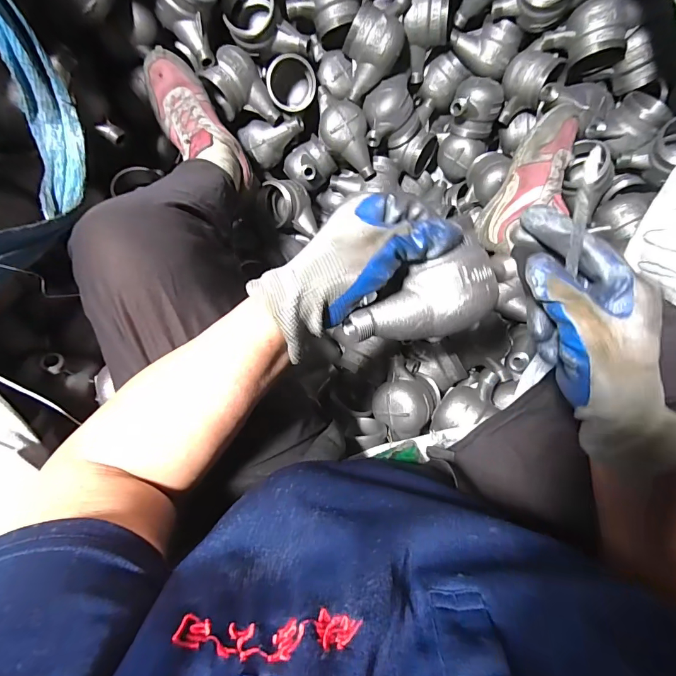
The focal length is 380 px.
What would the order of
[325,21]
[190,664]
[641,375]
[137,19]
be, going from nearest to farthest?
1. [190,664]
2. [641,375]
3. [137,19]
4. [325,21]

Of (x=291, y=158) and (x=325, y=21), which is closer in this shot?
(x=325, y=21)

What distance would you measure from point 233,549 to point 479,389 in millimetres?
416

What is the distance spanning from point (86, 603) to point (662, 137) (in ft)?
2.65

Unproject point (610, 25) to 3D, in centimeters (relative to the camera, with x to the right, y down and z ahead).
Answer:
(39.8, -45.7, 56.3)

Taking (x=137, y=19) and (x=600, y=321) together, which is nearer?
(x=600, y=321)

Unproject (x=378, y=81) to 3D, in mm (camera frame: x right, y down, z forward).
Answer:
(66, -421, 632)

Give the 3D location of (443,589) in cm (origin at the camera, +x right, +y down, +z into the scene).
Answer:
(5.0, 12.0, 18.2)

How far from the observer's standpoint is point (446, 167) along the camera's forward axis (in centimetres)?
73.5

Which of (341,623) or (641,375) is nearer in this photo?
(341,623)

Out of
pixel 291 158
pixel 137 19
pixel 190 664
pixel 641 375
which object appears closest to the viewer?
pixel 190 664

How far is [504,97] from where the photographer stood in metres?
0.67

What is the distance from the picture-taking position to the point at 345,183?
0.70 metres

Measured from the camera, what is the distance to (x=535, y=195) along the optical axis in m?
0.60

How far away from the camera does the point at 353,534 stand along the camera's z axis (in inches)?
7.43

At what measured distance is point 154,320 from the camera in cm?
28.4

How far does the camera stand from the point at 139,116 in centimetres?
61.0

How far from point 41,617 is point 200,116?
23.26 inches

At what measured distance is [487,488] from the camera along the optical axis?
398 mm

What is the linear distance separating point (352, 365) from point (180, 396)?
335 mm

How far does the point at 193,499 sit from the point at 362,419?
0.929ft

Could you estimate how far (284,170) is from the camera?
0.72 meters

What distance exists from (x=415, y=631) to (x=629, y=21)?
0.82 m
